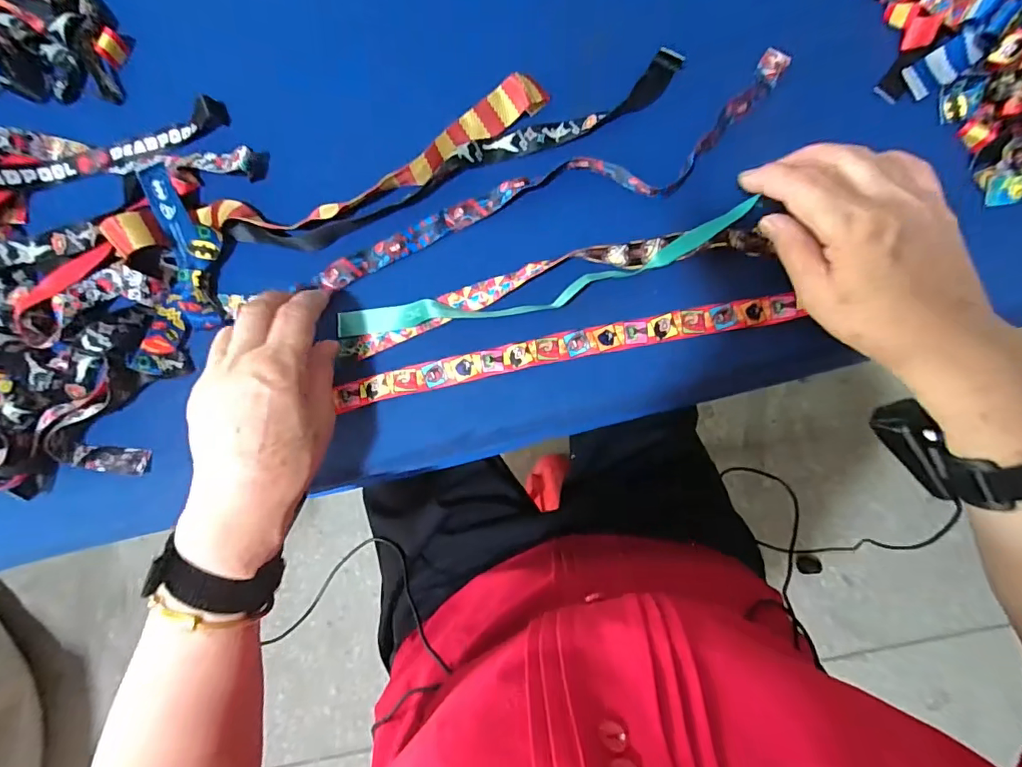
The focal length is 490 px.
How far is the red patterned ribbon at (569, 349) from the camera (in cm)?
36.3
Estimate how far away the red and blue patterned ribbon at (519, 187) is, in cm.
37.7
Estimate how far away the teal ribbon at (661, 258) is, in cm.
36.6
